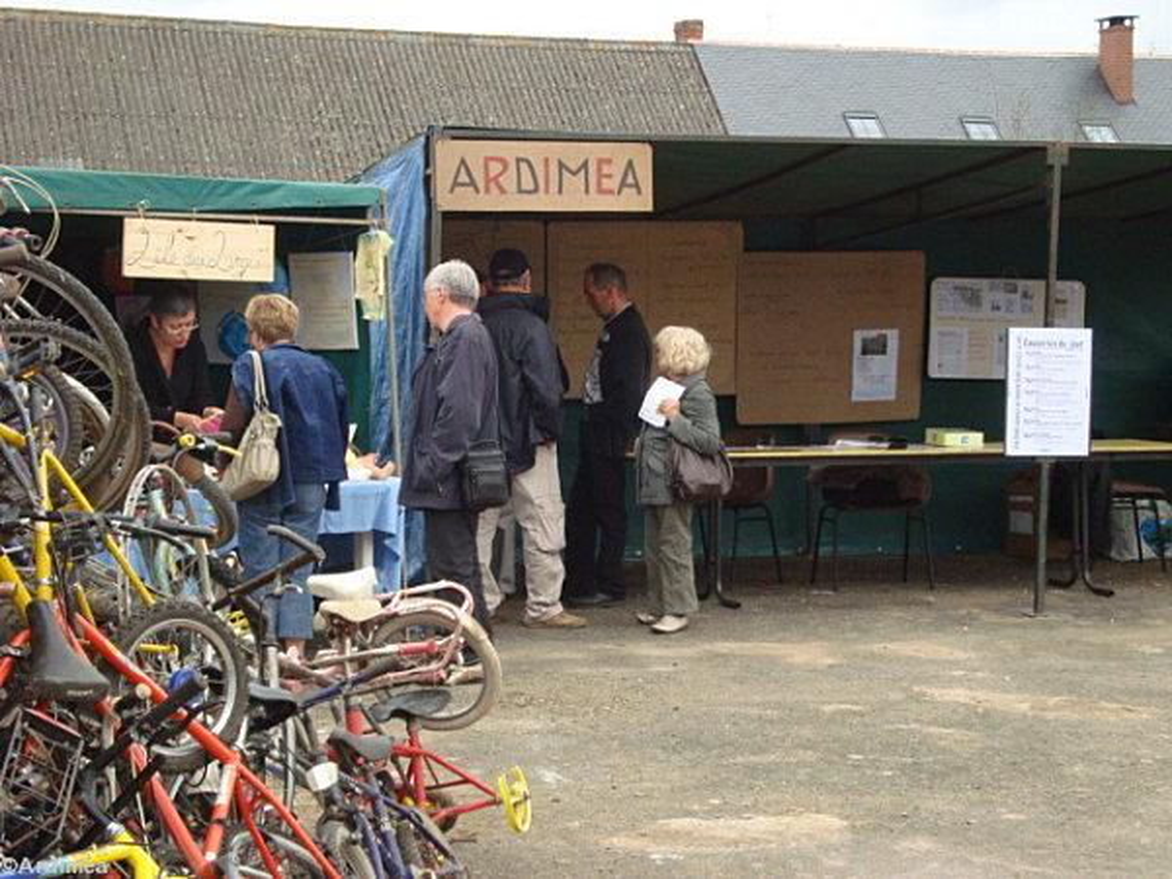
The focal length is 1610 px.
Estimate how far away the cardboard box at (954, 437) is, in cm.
1000.0
